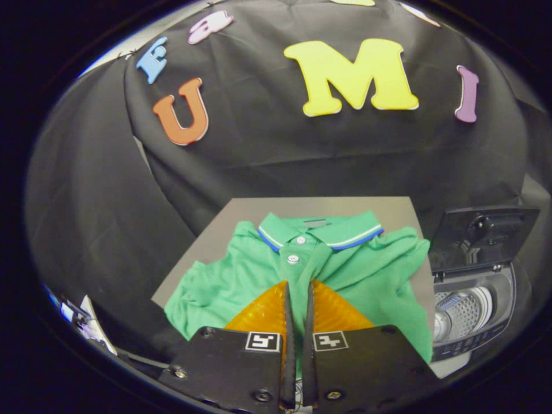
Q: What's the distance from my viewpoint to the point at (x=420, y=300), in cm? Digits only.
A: 13.0
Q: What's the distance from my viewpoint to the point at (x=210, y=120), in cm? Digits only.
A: 58.6
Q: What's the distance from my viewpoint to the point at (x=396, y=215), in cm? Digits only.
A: 24.8
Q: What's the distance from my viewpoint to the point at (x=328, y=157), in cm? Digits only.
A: 58.6
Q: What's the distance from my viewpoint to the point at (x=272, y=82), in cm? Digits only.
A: 44.9
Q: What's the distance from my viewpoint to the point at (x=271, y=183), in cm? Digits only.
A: 71.2
